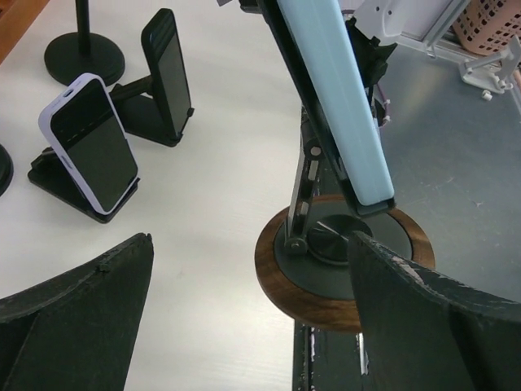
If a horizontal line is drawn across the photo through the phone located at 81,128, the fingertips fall below it.
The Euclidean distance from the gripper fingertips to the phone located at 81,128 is 25 cm.
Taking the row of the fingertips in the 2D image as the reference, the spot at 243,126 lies above it.
